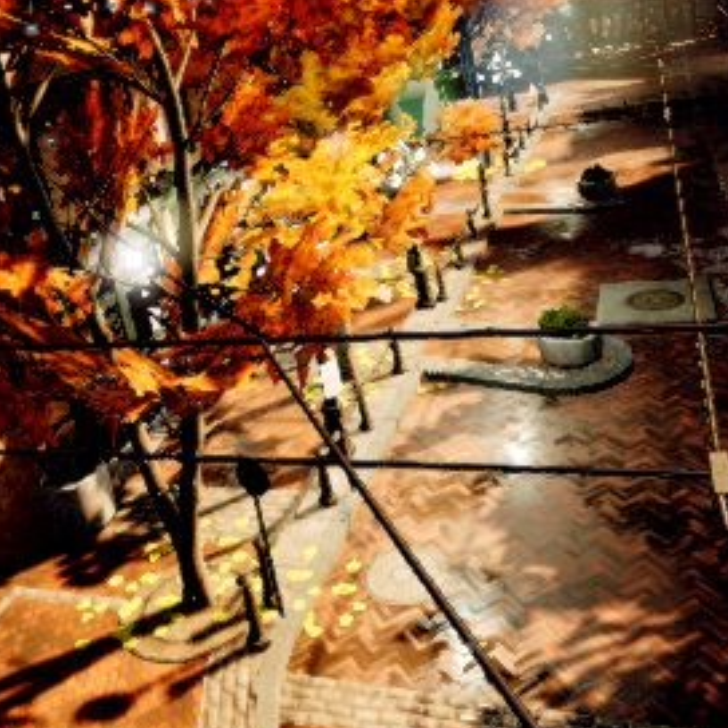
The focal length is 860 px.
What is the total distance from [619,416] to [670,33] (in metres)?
43.8

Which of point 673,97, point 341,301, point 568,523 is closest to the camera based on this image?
point 341,301

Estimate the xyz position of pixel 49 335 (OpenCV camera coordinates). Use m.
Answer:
(-3.17, -0.30, 8.53)

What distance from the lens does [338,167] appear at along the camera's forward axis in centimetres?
956

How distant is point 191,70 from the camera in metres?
12.5

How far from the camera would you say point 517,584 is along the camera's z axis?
1088cm

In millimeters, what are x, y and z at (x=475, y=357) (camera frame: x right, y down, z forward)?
(1968, -241, 16153)

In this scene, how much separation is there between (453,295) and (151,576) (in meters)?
9.57

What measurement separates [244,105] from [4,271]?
3768mm

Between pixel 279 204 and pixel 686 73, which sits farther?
pixel 686 73

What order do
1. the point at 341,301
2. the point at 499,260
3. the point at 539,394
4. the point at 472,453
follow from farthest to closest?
the point at 499,260
the point at 539,394
the point at 472,453
the point at 341,301

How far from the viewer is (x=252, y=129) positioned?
10.1m

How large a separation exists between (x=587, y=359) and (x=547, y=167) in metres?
15.4

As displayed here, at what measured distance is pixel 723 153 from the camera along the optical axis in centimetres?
2627

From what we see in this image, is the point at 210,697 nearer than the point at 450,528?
Yes

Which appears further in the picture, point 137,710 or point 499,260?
point 499,260

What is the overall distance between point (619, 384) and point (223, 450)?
6.52m

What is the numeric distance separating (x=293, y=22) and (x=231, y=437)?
8322 millimetres

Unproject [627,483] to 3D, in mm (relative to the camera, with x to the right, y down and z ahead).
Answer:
(3415, 1419, 12283)

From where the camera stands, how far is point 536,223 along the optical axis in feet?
76.0

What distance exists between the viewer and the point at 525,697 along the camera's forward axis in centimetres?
947

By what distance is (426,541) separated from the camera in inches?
466

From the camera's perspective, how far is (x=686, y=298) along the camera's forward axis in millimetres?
17192
